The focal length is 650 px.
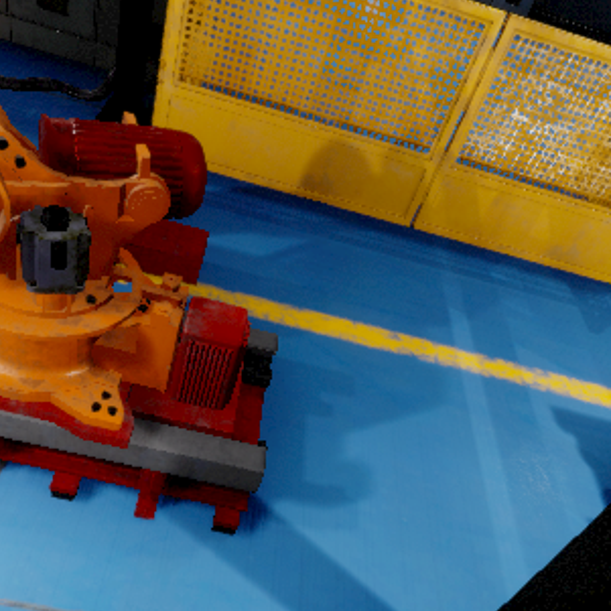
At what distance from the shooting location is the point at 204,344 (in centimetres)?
231

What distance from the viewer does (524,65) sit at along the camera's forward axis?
4.48 metres

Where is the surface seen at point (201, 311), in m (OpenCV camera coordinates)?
(-0.39, 0.04, 2.39)

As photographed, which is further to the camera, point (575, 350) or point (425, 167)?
point (425, 167)

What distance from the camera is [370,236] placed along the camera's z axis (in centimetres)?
484

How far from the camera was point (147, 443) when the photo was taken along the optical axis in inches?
90.3

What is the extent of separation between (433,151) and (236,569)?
11.1ft

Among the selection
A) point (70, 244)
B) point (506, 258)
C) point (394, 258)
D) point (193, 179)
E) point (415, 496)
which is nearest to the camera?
point (70, 244)

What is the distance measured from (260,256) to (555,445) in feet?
6.81

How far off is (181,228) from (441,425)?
168 cm

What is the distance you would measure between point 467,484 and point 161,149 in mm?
2101

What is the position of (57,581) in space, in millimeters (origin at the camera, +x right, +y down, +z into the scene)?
(-888, 990, 2166)

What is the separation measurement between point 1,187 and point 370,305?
2.59 m

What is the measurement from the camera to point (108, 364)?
2.38 meters

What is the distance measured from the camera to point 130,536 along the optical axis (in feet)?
7.84

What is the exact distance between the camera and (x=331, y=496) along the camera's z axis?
9.32ft

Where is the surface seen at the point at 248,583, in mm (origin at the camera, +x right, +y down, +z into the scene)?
(-222, 1081, 2379)

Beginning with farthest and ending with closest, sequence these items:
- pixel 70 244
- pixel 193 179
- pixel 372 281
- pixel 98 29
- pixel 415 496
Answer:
pixel 98 29 → pixel 372 281 → pixel 415 496 → pixel 193 179 → pixel 70 244

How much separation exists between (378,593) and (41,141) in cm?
210

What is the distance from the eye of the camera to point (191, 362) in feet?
7.72

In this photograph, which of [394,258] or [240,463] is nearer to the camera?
[240,463]

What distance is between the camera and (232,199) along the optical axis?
15.3 feet

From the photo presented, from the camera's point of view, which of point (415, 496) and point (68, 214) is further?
point (415, 496)
